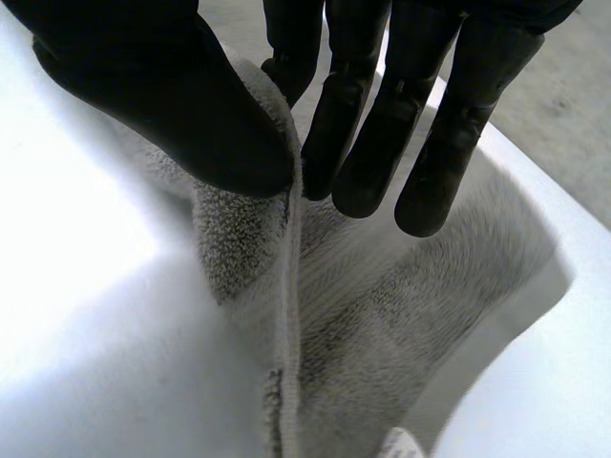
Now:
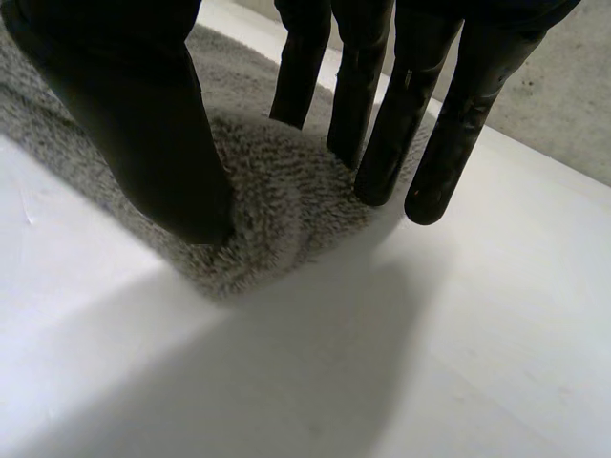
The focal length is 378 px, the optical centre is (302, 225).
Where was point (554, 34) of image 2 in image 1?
[599, 58]
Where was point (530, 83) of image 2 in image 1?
[560, 104]
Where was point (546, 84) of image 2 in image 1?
[576, 109]
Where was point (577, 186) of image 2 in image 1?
[566, 220]
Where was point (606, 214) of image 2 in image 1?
[577, 255]
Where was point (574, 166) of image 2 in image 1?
[578, 198]
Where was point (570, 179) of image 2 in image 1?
[564, 212]
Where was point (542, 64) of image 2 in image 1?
[578, 87]
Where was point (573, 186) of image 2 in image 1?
[561, 219]
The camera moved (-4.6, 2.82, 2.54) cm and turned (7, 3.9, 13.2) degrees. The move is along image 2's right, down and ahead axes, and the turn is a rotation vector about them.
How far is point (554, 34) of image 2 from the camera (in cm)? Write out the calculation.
Match in image 1: (599, 58)
Lens distortion: small
Corrected for the turn = (599, 58) rotated by (-7, -3.9, -13.2) degrees = (510, 63)
Parallax in x = 510 - 554 = -44 px
Pixels from centre = 510 - 302 = 208 px
Depth = (focal length * move right - pixels from centre * move ahead) / parallax = (378 * (-4.6) - 208 * 2.54) / (-44) = (-1738.8 - 528.32) / (-44) = -2267.12 / (-44) = 51.5 cm
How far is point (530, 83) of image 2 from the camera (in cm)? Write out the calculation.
Match in image 1: (560, 104)
Lens distortion: small
Corrected for the turn = (560, 104) rotated by (-7, -3.9, -13.2) degrees = (489, 109)
Parallax in x = 489 - 530 = -41 px
Pixels from centre = 489 - 302 = 187 px
Depth = (focal length * move right - pixels from centre * move ahead) / parallax = (378 * (-4.6) - 187 * 2.54) / (-41) = (-1738.8 - 474.98) / (-41) = -2213.78 / (-41) = 54.0 cm
